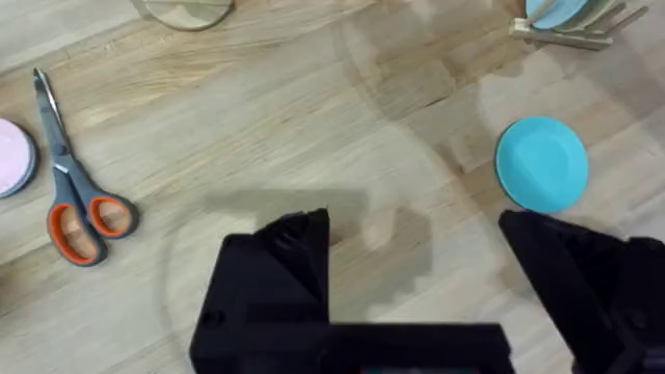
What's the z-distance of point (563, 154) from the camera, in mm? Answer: 448
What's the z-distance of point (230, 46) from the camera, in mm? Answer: 424
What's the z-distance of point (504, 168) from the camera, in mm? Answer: 437
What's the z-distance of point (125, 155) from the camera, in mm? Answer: 397
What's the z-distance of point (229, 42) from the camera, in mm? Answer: 424
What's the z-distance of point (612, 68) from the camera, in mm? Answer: 477
